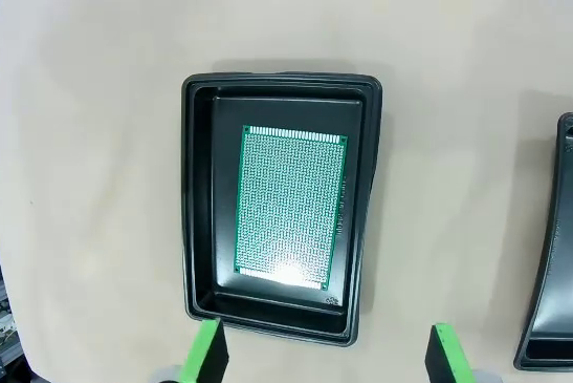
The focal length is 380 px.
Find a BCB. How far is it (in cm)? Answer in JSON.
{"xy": [291, 215], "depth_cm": 28.4}
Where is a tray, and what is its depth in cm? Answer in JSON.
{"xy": [194, 196], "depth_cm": 27.0}
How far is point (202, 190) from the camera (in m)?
0.28
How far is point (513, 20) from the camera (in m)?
0.22
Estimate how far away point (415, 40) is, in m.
0.24
